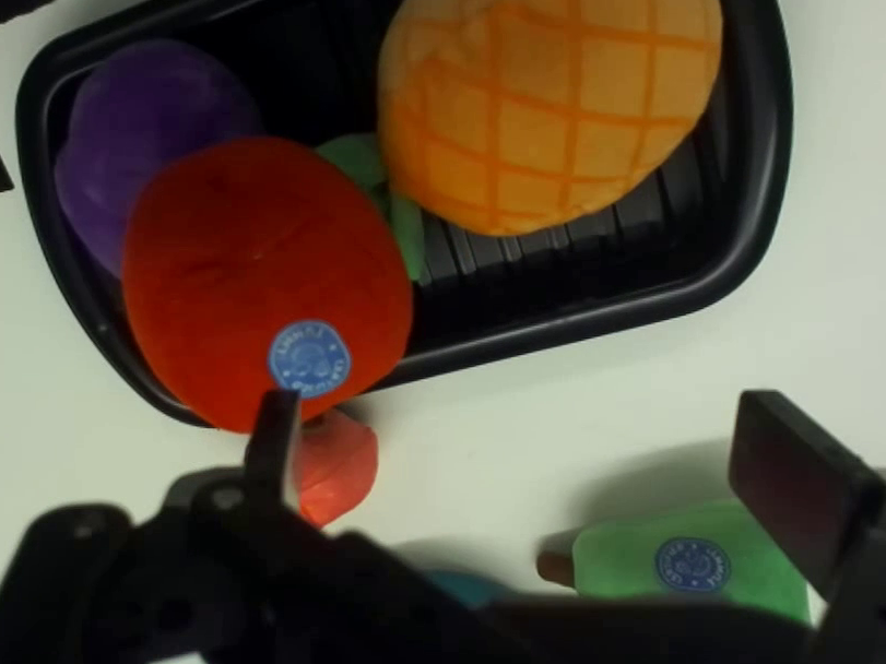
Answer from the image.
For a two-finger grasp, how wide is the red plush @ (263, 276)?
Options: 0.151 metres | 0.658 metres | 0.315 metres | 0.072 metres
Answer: 0.072 metres
